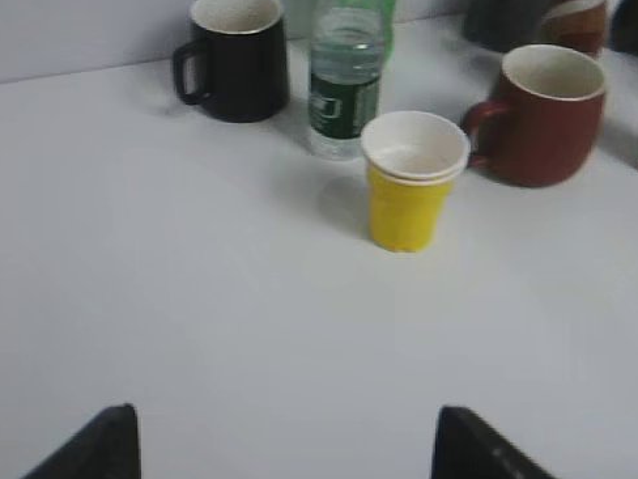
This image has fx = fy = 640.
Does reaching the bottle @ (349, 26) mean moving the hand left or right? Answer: right
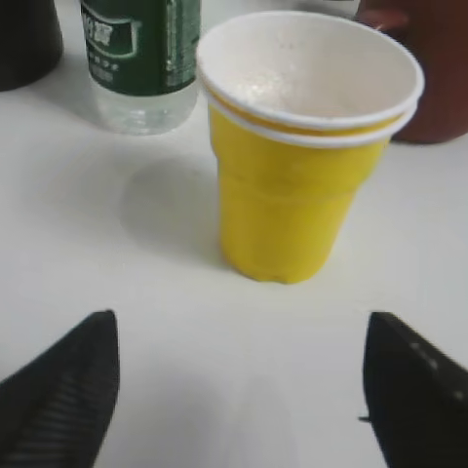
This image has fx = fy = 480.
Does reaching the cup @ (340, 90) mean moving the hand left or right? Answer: right
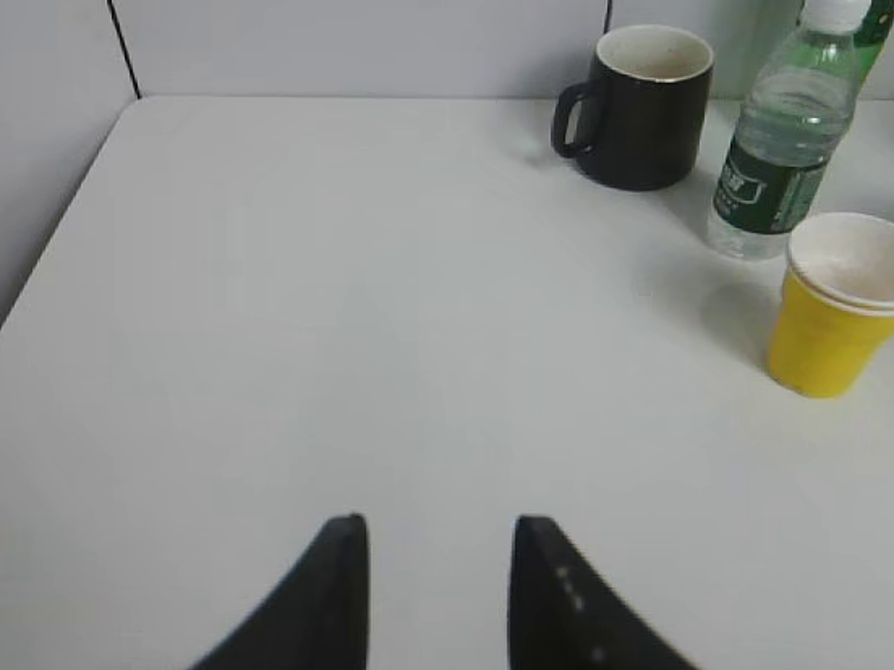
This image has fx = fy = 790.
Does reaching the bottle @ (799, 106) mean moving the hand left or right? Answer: right
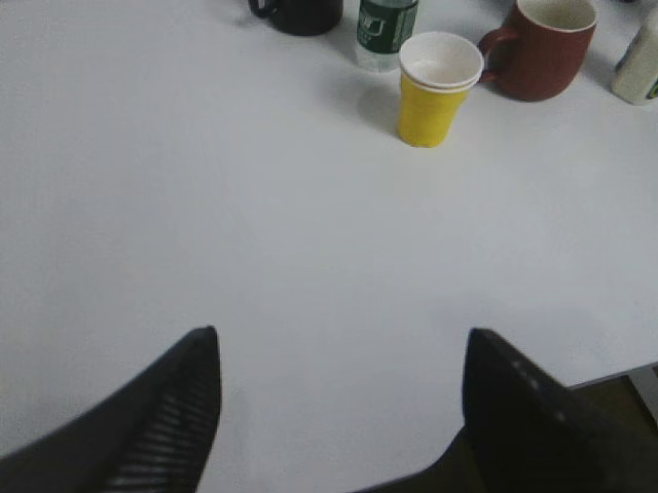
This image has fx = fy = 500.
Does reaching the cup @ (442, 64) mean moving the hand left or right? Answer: right
